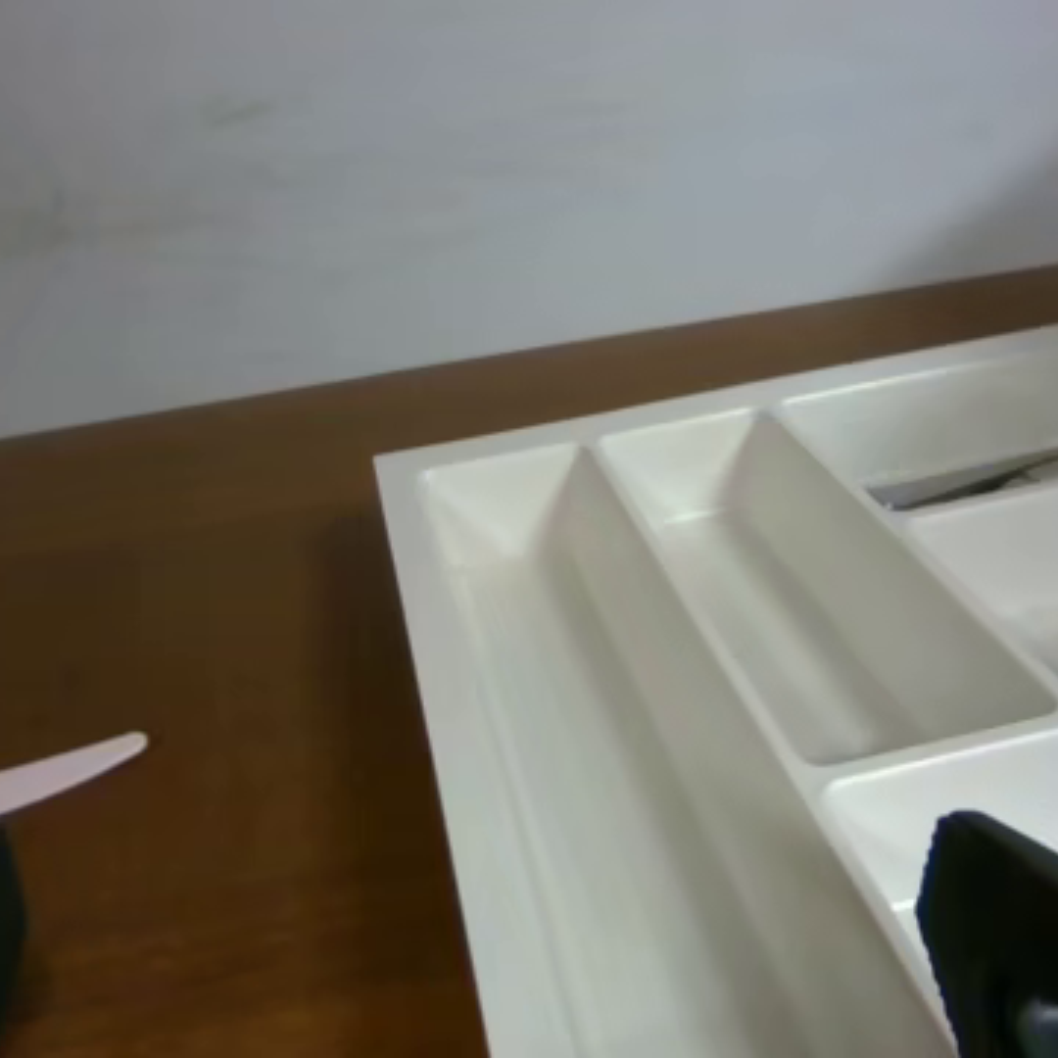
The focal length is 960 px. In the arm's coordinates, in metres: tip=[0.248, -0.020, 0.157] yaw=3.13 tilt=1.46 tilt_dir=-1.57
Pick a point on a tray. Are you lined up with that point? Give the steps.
Tray: at (642, 577)
Spot straight below the gripper: below the picture
Gap right in the picture ≈ 0.046 m
Gap up in the picture ≈ 0.224 m
Picture right, in the arm's axes = (cos(yaw), sin(yaw)) = (cos(3.13), sin(3.13)) = (-1.000, 0.012)
Picture up, in the arm's axes = (-sin(yaw), cos(yaw)) = (-0.012, -1.000)
Move = gap right × picture right + gap up × picture up = 0.046 × (-1.000, 0.012) + 0.224 × (-0.012, -1.000) = (-0.049, -0.223) m
Target = tip + move = (0.248, -0.020) + (-0.049, -0.223) = (0.199, -0.243) m
Length of the move = √((-0.049)² + (-0.223)²) = 0.228 m
Lined up (within 0.02 m)? 0.228 ≥ 0.02, so no
